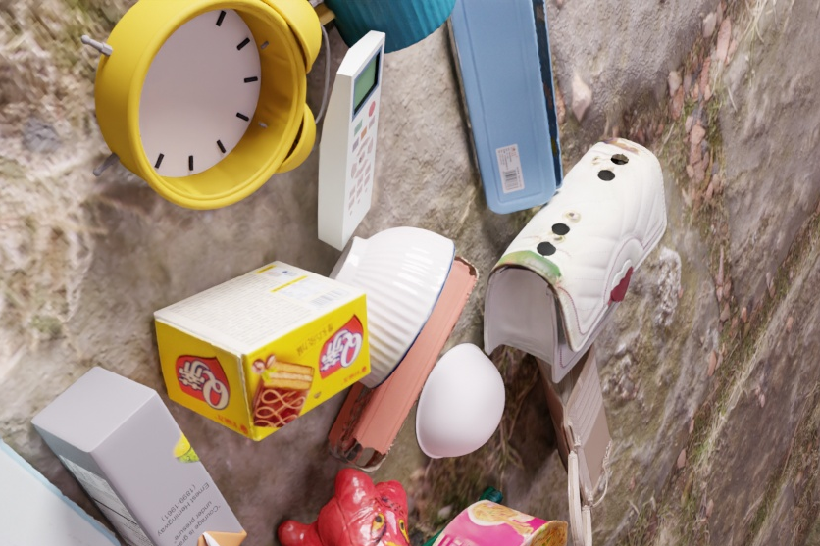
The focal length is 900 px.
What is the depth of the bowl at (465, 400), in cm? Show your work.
Opposite edges: (459, 344), (459, 456)
Actual span ≈ 10.2 cm
Span in pixels = 456 - 344 = 112 px
Distance from the camera = focal length * actual span / span in pixels = 900 * 10.2 / 112 = 82.0 cm
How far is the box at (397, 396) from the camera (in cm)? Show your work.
Opposite edges: (457, 257), (348, 464)
Actual span ≈ 18.5 cm
Span in pixels = sqrt((457 - 348)^2 + (464 - 257)^2) = 234 px
Distance from the camera = focal length * actual span / span in pixels = 900 * 18.5 / 234 = 71.2 cm
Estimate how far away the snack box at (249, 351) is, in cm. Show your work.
Opposite edges: (156, 347), (369, 347)
Actual span ≈ 13.1 cm
Span in pixels = 369 - 156 = 213 px
Distance from the camera = focal length * actual span / span in pixels = 900 * 13.1 / 213 = 55.4 cm
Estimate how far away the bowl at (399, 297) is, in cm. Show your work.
Opposite edges: (448, 238), (364, 384)
Actual span ≈ 11.7 cm
Span in pixels = sqrt((448 - 364)^2 + (384 - 238)^2) = 168 px
Distance from the camera = focal length * actual span / span in pixels = 900 * 11.7 / 168 = 62.7 cm
